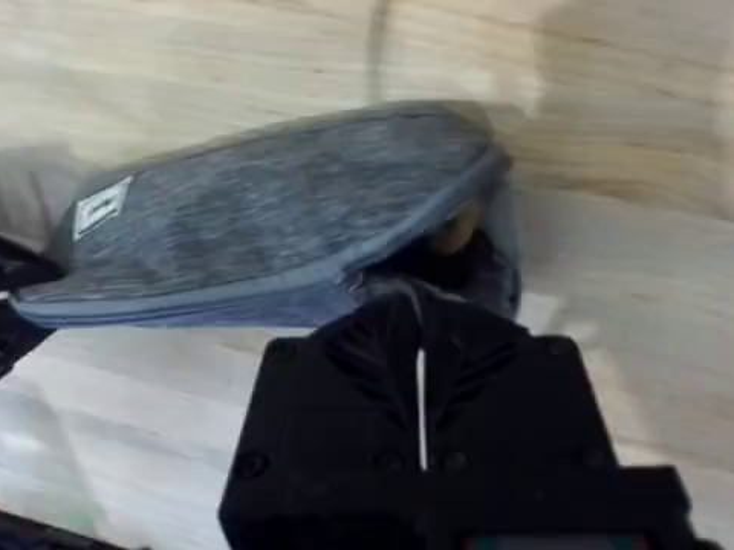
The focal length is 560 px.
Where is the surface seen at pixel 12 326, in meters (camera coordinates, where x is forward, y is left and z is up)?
(0.267, 0.158, -0.023)

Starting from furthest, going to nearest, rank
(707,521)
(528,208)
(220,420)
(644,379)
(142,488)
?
(142,488)
(220,420)
(707,521)
(644,379)
(528,208)

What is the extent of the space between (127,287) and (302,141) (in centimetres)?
9.5

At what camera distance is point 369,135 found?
0.240 meters

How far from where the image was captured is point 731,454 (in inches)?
10.99

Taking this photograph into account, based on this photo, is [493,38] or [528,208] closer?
[493,38]

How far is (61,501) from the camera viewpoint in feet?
1.604

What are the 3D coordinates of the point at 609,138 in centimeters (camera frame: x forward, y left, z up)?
(22.6, -10.2, 5.8)

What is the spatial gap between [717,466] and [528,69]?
9.14 inches

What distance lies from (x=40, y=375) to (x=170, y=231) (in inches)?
9.44

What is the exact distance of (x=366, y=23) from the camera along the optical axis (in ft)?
0.775

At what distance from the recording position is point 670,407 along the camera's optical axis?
0.277 metres

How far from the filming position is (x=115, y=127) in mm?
299

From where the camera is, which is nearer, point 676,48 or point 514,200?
point 676,48

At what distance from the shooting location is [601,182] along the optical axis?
0.236 m

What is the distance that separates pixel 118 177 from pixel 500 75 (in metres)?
0.193

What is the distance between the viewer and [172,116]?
28.6cm

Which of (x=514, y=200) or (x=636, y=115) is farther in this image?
(x=514, y=200)

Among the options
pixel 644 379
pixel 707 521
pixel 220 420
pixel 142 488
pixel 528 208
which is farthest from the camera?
pixel 142 488

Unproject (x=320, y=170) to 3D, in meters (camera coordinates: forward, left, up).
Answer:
(0.239, 0.019, 0.044)

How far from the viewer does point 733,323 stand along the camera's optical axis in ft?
0.808

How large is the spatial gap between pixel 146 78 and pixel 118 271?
0.329ft

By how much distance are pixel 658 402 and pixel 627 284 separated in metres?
0.072
